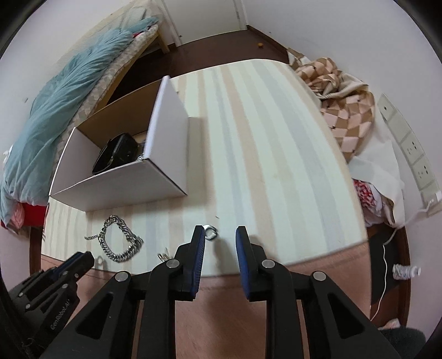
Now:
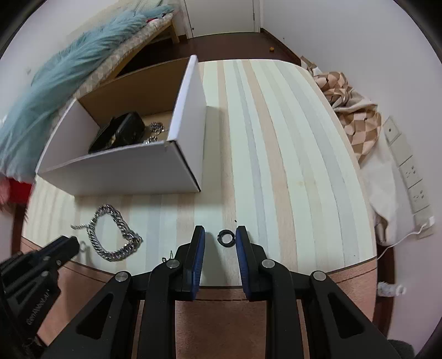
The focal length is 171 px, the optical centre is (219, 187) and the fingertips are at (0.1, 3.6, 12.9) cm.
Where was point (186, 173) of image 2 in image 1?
[168, 182]
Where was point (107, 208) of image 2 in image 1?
[113, 218]
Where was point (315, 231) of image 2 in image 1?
[293, 218]
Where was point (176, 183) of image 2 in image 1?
[163, 191]
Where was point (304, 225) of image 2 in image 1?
[281, 213]
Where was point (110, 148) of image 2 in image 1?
[109, 167]
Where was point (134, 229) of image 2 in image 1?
[136, 233]
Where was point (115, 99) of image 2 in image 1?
[108, 123]
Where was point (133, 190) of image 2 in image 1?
[132, 201]
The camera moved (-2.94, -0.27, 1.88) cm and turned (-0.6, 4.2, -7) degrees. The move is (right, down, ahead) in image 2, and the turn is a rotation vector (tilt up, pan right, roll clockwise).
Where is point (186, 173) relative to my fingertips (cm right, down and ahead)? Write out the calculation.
In image 1: (168, 182)
Lens distortion: small
With the camera's turn undone = (168, 182) rotated by (0.6, -4.2, 7) degrees = (155, 173)
Parallax in x = 155 - 186 = -31 px
Pixels from centre = 155 - 219 = -64 px
Depth = (focal length * move right - pixels from centre * move ahead) / parallax = (171 * (-2.94) - (-64) * 1.88) / (-31) = (-502.74 - (-120.32)) / (-31) = -382.42 / (-31) = 12.3 cm
Right of the camera = (x - centre x) * depth / focal length = (186 - 219) * 12.3 / 171 = -2.4 cm
Down from the camera = (y - centre y) * depth / focal length = (173 - 187) * 12.3 / 171 = -1.0 cm
From the fingertips = (right, down, depth) - fingertips = (-2.4, -1.0, 12.3) - (0.1, 3.6, 12.9) = (-2.5, -4.6, -0.6) cm
Would the fingertips close on that exact spot? no
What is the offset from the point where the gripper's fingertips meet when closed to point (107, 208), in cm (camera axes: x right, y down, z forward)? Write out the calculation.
In image 1: (113, 218)
Lens distortion: too large to triangulate
Depth: about 15.1 cm
Right of the camera: about -11.9 cm
Down from the camera: about 2.2 cm
From the fingertips = (right, down, depth) - fingertips = (-11.9, 2.2, 15.1) - (0.1, 3.6, 12.9) = (-12.0, -1.4, 2.2) cm
Would the fingertips close on that exact spot? no
